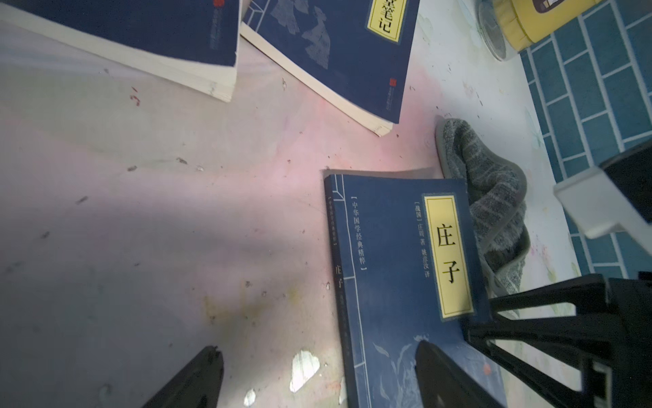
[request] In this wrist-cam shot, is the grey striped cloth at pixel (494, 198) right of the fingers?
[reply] yep
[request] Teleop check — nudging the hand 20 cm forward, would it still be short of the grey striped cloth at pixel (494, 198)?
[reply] nope
